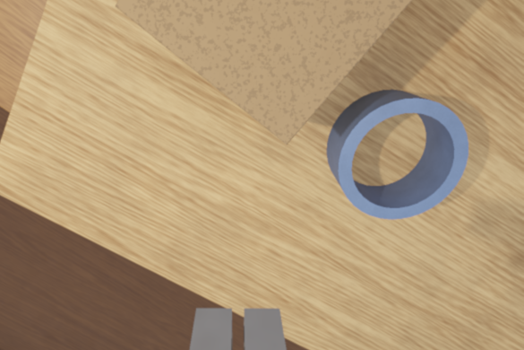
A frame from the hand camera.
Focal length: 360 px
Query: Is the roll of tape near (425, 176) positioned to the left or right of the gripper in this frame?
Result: I'd say right.
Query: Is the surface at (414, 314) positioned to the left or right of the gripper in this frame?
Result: I'd say right.
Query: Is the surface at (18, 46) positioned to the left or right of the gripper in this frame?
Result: I'd say left.
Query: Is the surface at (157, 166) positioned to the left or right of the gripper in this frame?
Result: I'd say left.
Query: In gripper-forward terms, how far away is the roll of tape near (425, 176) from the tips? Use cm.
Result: 20.5 centimetres ahead.
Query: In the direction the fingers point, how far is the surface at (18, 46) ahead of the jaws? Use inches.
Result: Close to 9.3 inches.
